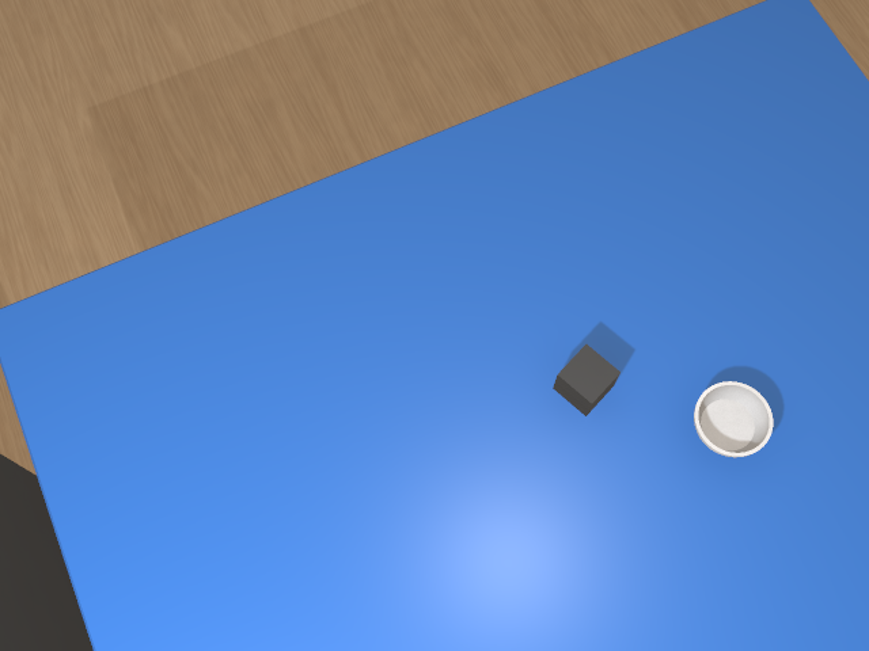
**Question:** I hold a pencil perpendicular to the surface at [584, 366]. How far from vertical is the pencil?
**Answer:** ~0 deg.

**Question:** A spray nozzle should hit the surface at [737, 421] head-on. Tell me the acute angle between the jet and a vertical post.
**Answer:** ~0 deg.

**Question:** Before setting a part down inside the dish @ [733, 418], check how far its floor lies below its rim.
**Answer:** ~1.7cm.

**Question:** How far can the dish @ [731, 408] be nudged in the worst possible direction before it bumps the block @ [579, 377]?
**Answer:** ~6.0cm.

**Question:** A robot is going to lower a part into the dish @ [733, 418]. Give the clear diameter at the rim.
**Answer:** ~5.1cm.

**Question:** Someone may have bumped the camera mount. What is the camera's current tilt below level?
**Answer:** ~69 deg.

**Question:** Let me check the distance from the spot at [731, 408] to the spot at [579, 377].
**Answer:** ~12.1cm.

